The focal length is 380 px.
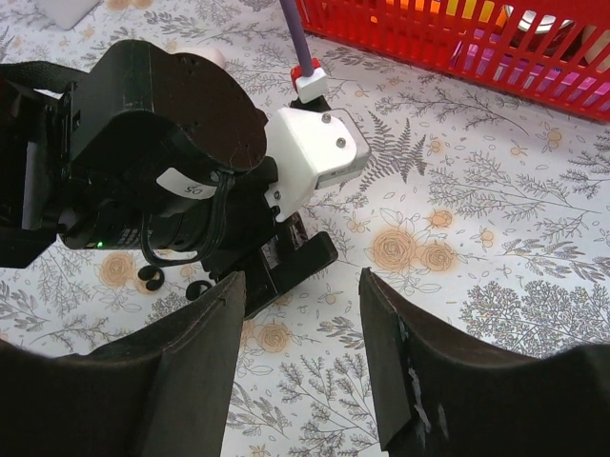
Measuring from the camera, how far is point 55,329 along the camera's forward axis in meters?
0.386

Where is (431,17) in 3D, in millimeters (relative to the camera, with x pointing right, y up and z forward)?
(121, 207, 356)

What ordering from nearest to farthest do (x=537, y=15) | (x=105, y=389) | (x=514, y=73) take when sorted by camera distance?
(x=105, y=389), (x=537, y=15), (x=514, y=73)

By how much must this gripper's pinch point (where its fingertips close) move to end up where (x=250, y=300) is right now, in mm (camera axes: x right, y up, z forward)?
(-40, -32, 133)

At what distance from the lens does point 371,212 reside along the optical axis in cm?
37.8

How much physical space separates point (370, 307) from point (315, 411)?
0.239 meters

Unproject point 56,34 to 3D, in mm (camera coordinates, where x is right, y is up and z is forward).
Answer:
(-362, 288, 538)

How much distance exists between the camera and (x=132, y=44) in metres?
0.137

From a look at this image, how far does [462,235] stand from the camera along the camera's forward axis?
357mm

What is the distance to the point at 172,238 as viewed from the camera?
0.721ft

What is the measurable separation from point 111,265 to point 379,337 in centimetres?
37.3

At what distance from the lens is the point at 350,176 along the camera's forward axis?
0.799 feet

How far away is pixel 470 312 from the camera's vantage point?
1.094 ft

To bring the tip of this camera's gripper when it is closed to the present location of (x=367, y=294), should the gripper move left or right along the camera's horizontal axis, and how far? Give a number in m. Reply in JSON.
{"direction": "right", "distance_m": 0.023}

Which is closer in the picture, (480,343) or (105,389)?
(105,389)

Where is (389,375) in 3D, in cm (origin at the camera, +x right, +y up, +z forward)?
(2.2, -3.7, 9.8)

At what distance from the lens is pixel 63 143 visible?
161 mm

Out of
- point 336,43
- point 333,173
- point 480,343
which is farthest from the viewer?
point 336,43

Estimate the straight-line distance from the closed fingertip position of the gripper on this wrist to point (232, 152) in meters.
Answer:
0.062

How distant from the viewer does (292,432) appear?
1.059 feet

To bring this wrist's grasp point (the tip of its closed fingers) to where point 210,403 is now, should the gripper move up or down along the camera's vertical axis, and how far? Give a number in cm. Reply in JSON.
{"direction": "down", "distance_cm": 2.5}

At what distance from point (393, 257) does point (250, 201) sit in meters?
0.166

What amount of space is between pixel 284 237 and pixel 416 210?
0.134m

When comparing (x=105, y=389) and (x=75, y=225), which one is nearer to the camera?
(x=105, y=389)

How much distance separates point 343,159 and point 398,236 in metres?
0.165

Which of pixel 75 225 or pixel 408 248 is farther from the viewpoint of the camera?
pixel 408 248

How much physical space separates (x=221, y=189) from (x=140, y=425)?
0.390 ft
